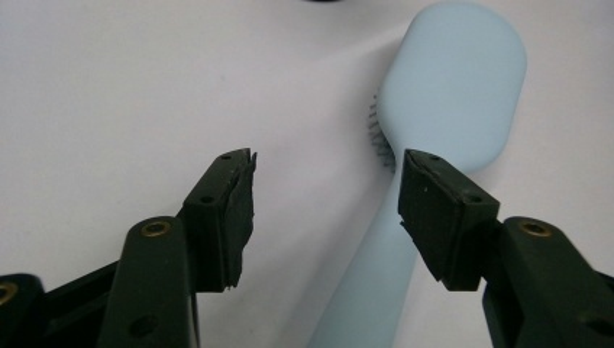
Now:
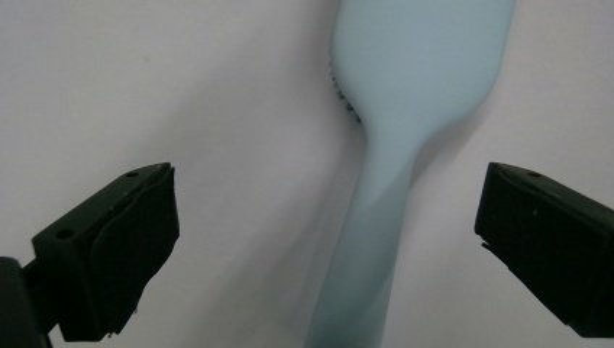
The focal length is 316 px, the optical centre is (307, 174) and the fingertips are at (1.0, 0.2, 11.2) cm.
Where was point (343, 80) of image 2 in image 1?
[386, 112]
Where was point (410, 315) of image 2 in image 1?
out of view
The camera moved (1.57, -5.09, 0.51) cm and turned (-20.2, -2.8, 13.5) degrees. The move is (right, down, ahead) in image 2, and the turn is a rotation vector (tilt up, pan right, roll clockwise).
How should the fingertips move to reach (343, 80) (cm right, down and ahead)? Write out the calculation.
Same point in image 1: (386, 112)
Lens distortion: small
Corrected for the turn = (386, 112) rotated by (20.2, 2.8, -13.5) degrees = (382, -42)
Shift in y = -42 − 80 = -122 px
Pixels from centre = -42 − 174 = -216 px
Depth = (focal length × move down − pixels from centre × move ahead) ÷ shift = (316 × (-5.09) − (-216) × 0.51) ÷ (-122) = (-1608.44 − (-110.16)) ÷ (-122) = -1498.28 ÷ (-122) = 12.3 cm
Right of the camera = (x − centre x) × depth ÷ focal length = (343 − 307) × 12.3 ÷ 316 = 1.4 cm
Down from the camera = (y − centre y) × depth ÷ focal length = (80 − 174) × 12.3 ÷ 316 = -3.7 cm
Offset = (right, down, depth) − fingertips = (1.4, -3.7, 12.3) − (1.0, 0.2, 11.2) = (0.4, -3.9, 1.1) cm
If I closed now, would that point be between the fingertips? no
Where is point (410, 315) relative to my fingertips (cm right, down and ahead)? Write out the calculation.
Same point in image 1: out of view, so can't triangulate
Estimated depth ≈ 14.7 cm
Right of the camera = (x − centre x) × depth ÷ focal length = (410 − 307) × 14.7 ÷ 316 = 4.8 cm
Down from the camera = (y − centre y) × depth ÷ focal length = (315 − 174) × 14.7 ÷ 316 = 6.6 cm
Offset = (right, down, depth) − fingertips = (4.8, 6.6, 14.7) − (1.0, 0.2, 11.2) = (3.8, 6.4, 3.5) cm
If I closed now, would that point be between the fingertips? no
